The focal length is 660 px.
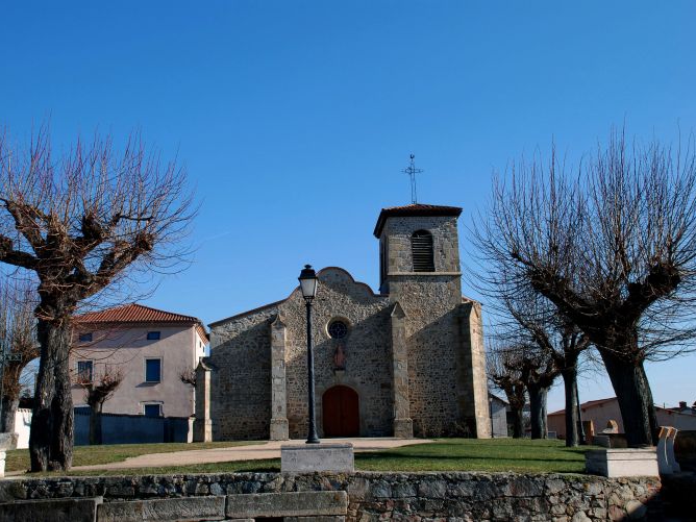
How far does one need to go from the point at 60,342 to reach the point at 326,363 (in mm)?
17927

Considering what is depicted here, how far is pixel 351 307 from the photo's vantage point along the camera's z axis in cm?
2983

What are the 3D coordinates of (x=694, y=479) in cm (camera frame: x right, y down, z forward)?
(609, 385, 1170)

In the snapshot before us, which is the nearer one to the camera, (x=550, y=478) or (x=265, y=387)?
(x=550, y=478)

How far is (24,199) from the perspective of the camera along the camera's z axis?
12.2m

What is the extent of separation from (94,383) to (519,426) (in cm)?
2176

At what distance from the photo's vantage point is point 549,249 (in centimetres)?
1510

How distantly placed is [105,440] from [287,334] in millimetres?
10469

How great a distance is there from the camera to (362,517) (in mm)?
10449

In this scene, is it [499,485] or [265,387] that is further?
[265,387]

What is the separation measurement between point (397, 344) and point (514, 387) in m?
10.2

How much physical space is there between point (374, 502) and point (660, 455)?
5731 mm

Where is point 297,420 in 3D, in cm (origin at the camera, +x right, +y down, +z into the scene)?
(-220, 695, 2875)

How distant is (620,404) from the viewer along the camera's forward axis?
47.2ft

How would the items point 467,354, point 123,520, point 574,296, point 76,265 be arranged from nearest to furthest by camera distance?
point 123,520
point 76,265
point 574,296
point 467,354

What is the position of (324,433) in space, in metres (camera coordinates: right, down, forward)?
(-1.03, 7.62, 29.08)

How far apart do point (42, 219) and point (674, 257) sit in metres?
12.6

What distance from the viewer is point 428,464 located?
1201 centimetres

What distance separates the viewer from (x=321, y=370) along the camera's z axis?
2933cm

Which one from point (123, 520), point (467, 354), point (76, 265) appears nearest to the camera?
point (123, 520)

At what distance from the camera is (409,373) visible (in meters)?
29.3

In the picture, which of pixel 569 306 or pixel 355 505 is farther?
pixel 569 306

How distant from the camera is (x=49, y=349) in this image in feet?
39.7
